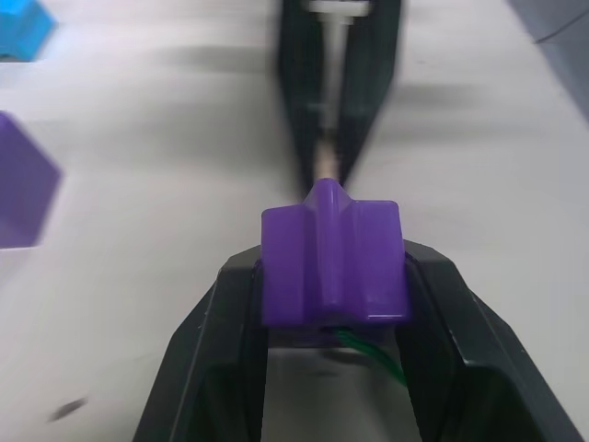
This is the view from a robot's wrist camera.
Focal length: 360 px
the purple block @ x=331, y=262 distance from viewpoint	0.069 m.
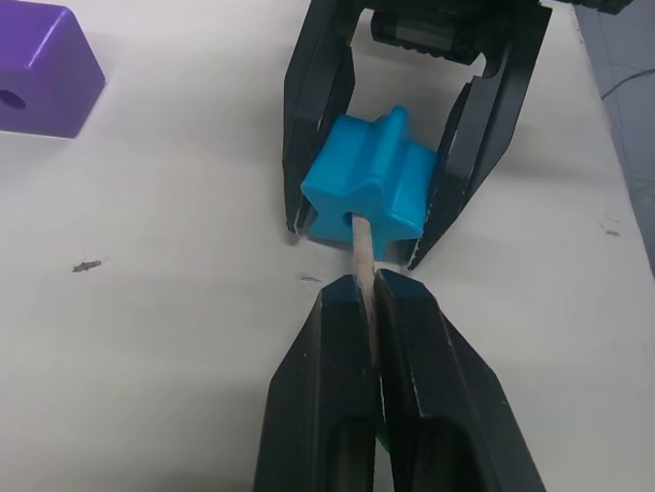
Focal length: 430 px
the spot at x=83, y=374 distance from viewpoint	0.103 m.
